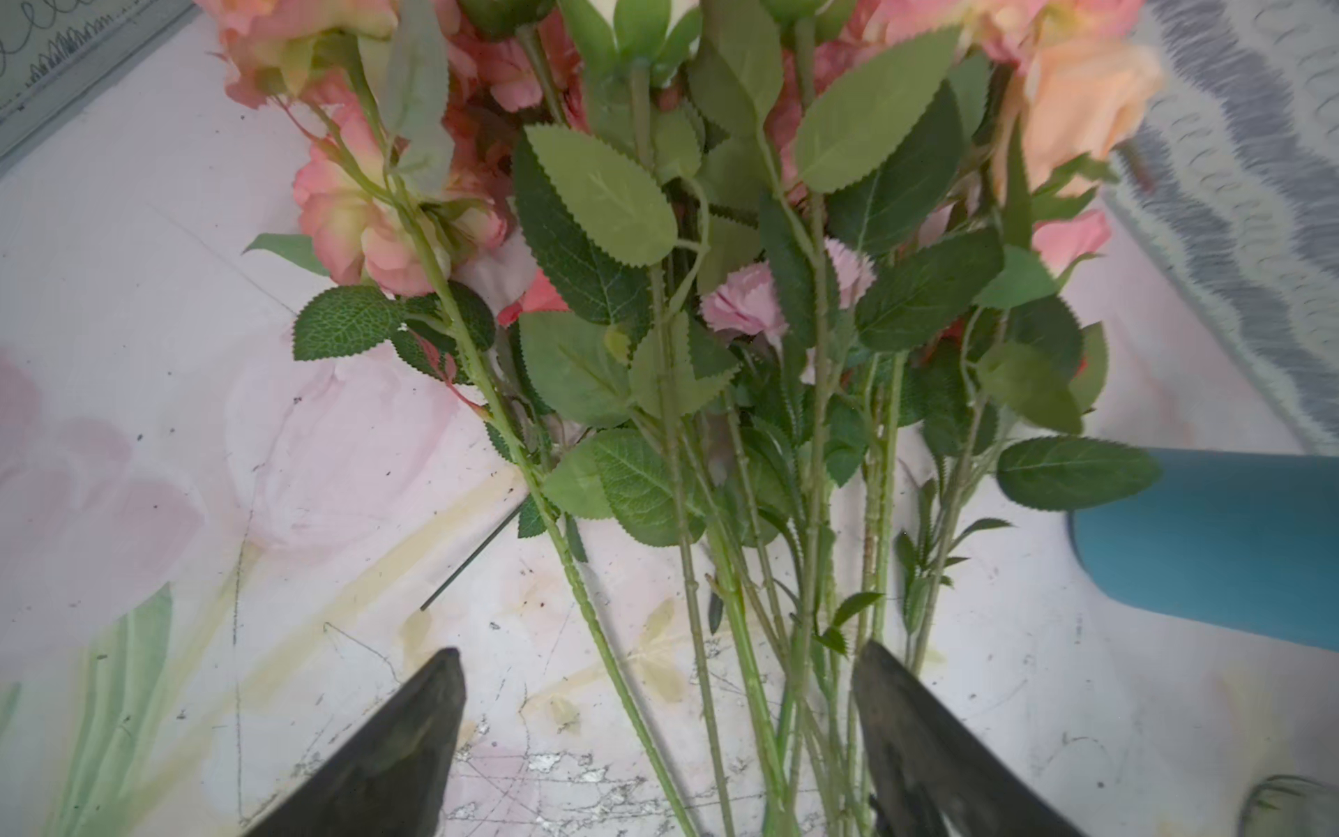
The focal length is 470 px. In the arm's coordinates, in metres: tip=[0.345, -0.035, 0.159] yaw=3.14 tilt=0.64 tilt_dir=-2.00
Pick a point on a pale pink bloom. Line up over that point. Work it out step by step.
Pale pink bloom: at (1062, 239)
Where the gripper would land: (574, 545)
Error right in the picture ≈ 0.268 m
Error up in the picture ≈ 0.156 m
Picture right, in the arm's axes = (cos(yaw), sin(yaw)) = (cos(3.14), sin(3.14)) = (-1.000, 0.002)
Picture up, in the arm's axes = (-sin(yaw), cos(yaw)) = (-0.002, -1.000)
Move = error right * picture right + error up * picture up = 0.268 * (-1.000, 0.002) + 0.156 * (-0.002, -1.000) = (-0.268, -0.155) m
Target = tip + move = (0.345, -0.035) + (-0.268, -0.155) = (0.077, -0.190) m
Distance to move = sqrt((-0.268)^2 + (-0.155)^2) = 0.310 m
Lined up already (within 0.02 m)? 0.310 >= 0.02, so no
